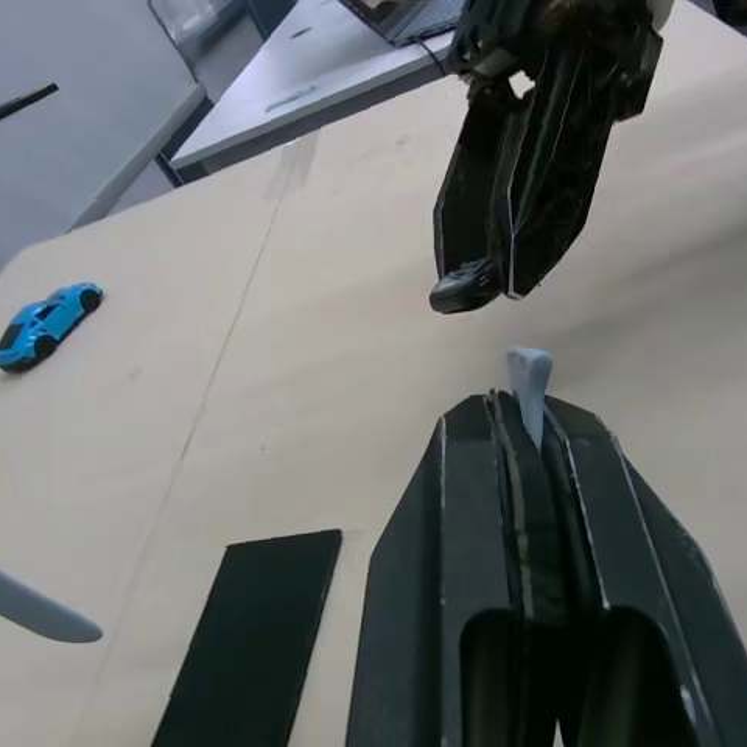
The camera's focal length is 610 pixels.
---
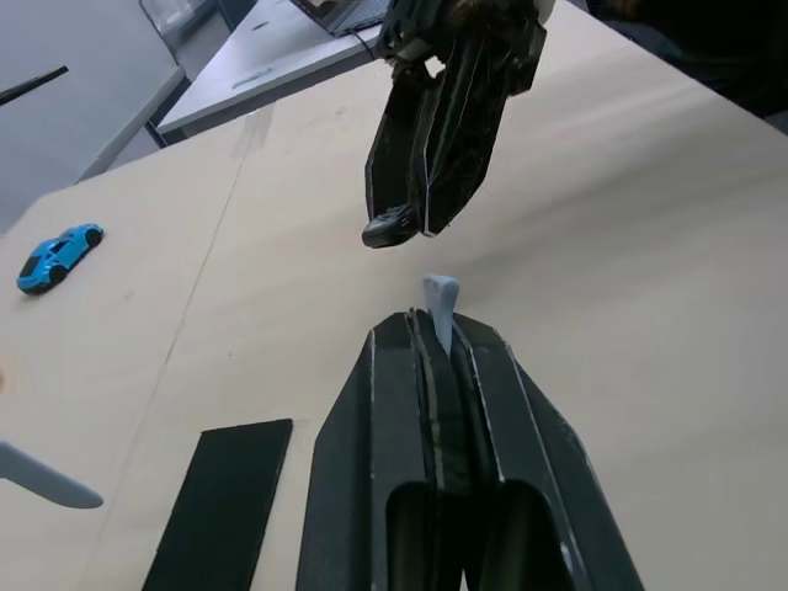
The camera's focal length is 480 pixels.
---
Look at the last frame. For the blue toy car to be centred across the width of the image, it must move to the right.
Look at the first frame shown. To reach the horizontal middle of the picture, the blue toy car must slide right.
